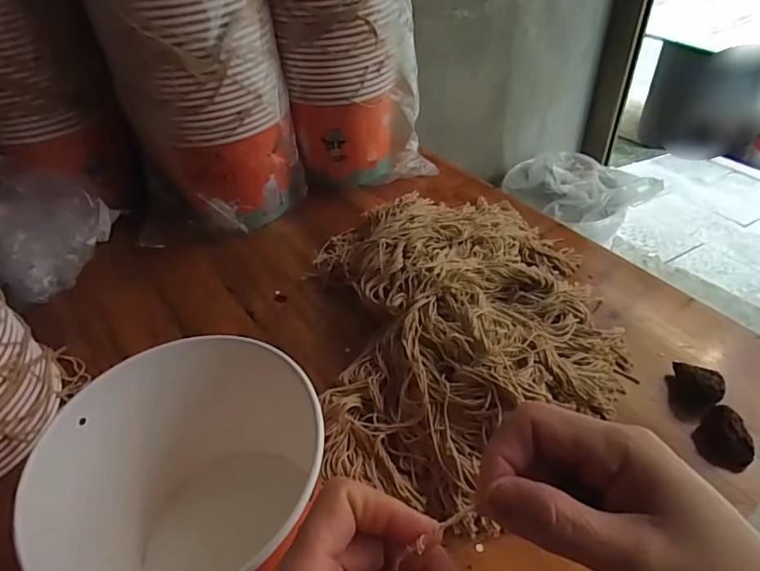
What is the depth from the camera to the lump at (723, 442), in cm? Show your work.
Opposite edges: (701, 418), (752, 462)
True size across the view ~ 5.3 cm
Size in pixels = sqrt((752 - 701)**2 + (462 - 418)**2) = 67 px
Focal length ~ 500 px
Distance from the camera = focal length * true size / size in pixels = 500 * 5.3 / 67 = 39.6 cm
